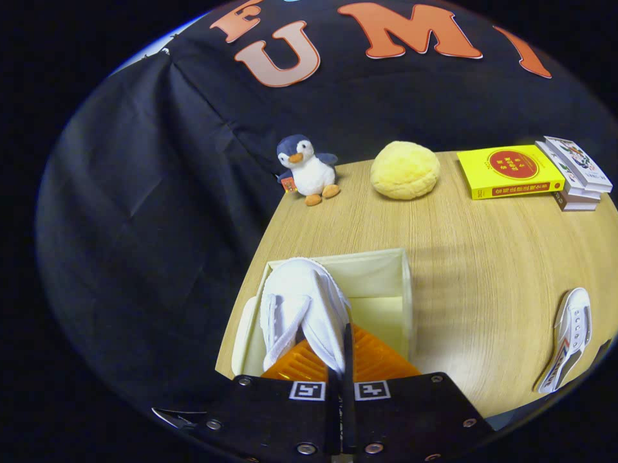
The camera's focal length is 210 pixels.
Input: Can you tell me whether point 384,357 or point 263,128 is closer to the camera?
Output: Closer: point 384,357
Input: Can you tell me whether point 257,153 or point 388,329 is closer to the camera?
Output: Closer: point 388,329
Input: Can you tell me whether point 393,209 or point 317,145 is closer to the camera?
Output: Closer: point 393,209
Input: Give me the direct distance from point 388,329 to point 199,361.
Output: Close to 86.7 centimeters.
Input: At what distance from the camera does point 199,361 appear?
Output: Depth: 66.4 centimeters.
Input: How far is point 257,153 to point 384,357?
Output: It comes to 99.0 centimeters.
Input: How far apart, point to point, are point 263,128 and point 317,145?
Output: 25.0 centimeters or so.
